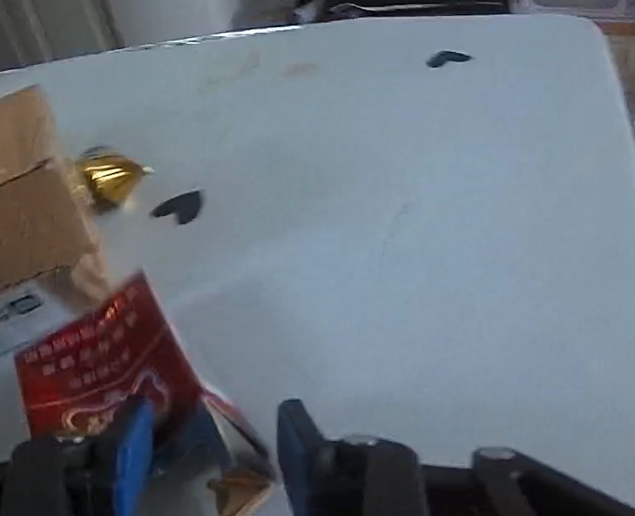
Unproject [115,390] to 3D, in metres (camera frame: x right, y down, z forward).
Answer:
(-0.048, 0.032, 0.145)

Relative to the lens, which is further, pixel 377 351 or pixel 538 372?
pixel 377 351

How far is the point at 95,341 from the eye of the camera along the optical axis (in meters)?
0.157

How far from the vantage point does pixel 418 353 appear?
0.195 metres

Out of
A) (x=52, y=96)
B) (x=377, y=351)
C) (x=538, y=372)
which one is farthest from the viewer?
(x=52, y=96)

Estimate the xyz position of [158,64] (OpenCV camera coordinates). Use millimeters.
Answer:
(-124, -157, 480)

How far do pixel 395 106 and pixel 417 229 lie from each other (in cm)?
11.2

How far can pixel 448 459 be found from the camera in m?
0.162

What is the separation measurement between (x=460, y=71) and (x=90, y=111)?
0.259m

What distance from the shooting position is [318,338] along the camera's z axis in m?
0.210

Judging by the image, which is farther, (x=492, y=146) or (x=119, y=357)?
(x=492, y=146)

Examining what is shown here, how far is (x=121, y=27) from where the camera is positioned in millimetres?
2190

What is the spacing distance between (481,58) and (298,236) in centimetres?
18.8

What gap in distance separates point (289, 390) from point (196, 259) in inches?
3.48

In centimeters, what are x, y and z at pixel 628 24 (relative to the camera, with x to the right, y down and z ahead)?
(94.6, -67.9, 161.9)

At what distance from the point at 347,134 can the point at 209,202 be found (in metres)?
0.080

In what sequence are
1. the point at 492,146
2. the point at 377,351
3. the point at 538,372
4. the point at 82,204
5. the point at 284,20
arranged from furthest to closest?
the point at 284,20 → the point at 492,146 → the point at 82,204 → the point at 377,351 → the point at 538,372

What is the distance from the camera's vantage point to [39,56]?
2.413m

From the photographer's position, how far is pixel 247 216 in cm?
27.7

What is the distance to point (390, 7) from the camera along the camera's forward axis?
1.931 m

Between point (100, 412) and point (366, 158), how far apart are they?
191 mm

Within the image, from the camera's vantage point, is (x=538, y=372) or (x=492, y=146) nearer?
(x=538, y=372)

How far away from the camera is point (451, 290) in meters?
0.214
